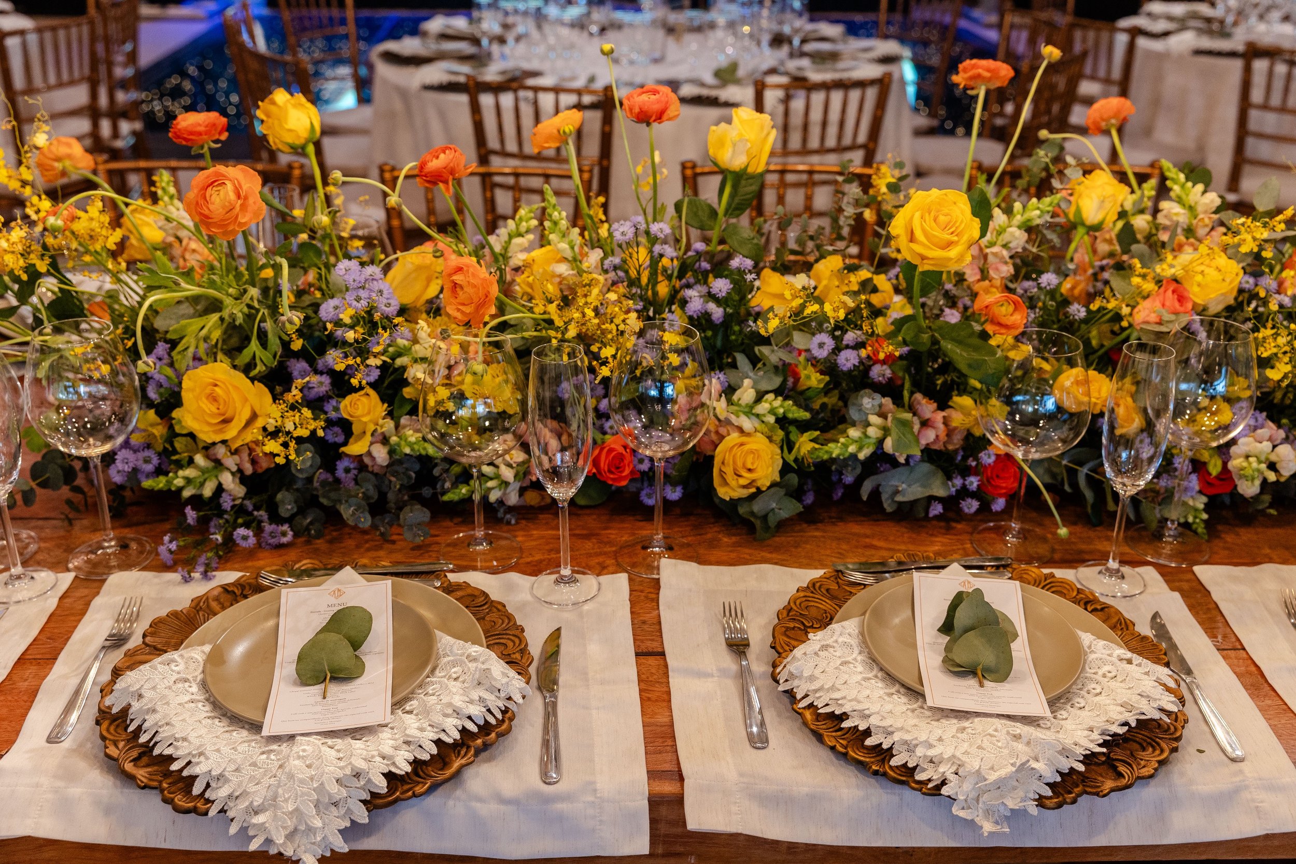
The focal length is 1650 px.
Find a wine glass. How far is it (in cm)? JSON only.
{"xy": [561, 458], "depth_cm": 140.9}
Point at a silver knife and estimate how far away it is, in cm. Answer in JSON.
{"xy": [550, 709], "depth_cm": 132.8}
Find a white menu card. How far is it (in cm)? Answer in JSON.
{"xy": [341, 692], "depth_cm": 128.6}
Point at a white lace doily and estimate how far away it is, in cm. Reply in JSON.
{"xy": [977, 740], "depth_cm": 124.2}
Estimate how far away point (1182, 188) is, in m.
1.71
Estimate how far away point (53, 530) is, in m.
1.62
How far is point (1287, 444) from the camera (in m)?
1.62
